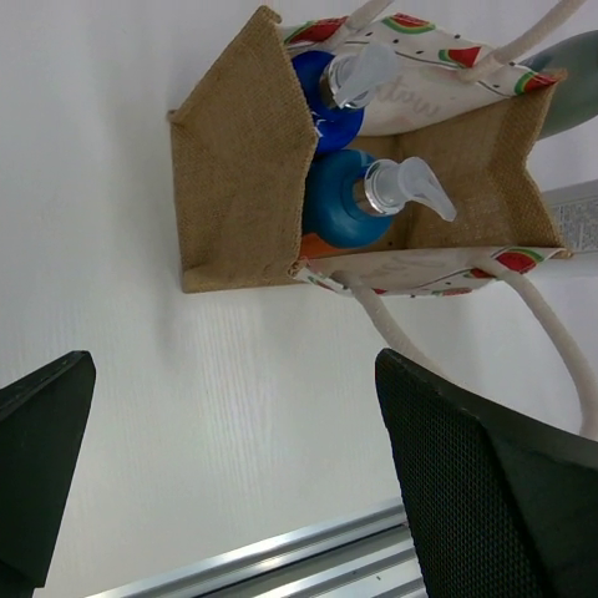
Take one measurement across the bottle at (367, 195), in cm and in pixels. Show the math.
Physical size ≈ 4.9 cm
Endpoints: (354, 149), (379, 235)
Size in the image = √((379 - 354)² + (235 - 149)²) = 90 px
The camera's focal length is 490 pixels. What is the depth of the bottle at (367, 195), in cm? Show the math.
Distance from the camera = focal length · physical size / size in the image = 490 · 4.9 / 90 = 26.7 cm
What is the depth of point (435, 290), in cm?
28.7
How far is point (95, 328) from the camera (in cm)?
34.7
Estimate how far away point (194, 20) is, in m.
0.38
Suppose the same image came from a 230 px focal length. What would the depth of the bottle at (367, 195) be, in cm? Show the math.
Distance from the camera = focal length · physical size / size in the image = 230 · 4.9 / 90 = 12.5 cm
